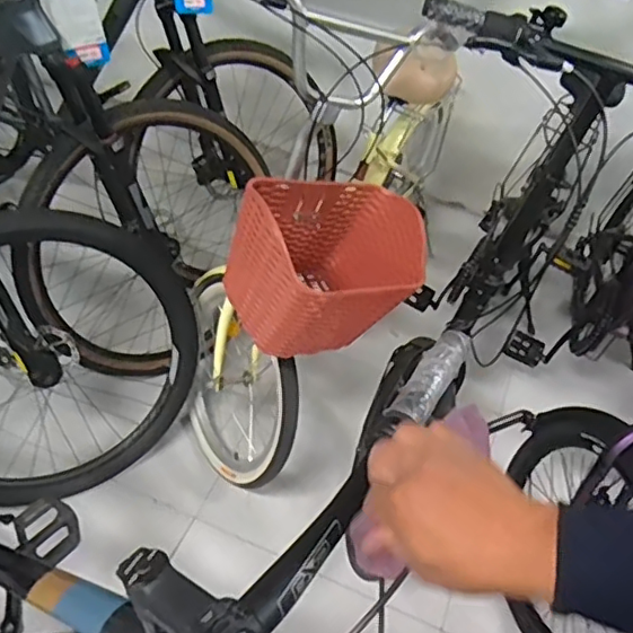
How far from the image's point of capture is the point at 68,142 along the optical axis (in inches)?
52.67

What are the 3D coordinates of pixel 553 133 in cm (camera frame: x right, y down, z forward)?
(61.6, -47.5, 166.8)

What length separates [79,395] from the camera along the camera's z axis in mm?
1425

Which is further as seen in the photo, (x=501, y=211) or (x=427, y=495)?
(x=501, y=211)

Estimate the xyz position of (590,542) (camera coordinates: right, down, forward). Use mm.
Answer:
(177, 146, 417)

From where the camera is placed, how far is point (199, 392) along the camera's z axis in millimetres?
1594

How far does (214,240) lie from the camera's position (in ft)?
5.79

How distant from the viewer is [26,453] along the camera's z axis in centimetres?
153.1

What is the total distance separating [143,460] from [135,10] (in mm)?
1099

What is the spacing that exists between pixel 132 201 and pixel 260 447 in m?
0.62

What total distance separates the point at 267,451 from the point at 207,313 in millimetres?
373

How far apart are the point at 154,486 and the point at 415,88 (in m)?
1.09

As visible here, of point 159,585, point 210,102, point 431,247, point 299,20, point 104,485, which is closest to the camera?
point 159,585

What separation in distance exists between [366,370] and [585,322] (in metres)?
0.63

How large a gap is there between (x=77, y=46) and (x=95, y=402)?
2.484 ft

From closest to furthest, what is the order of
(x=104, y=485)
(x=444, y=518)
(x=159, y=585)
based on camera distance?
(x=444, y=518) → (x=159, y=585) → (x=104, y=485)

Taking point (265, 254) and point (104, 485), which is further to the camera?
point (104, 485)

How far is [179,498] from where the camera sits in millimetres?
1532

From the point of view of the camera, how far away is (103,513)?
4.485ft

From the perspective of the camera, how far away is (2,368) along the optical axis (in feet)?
4.40

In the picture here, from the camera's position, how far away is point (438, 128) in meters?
2.01

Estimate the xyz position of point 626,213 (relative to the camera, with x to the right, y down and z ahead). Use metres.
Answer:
(0.899, -0.298, 1.862)
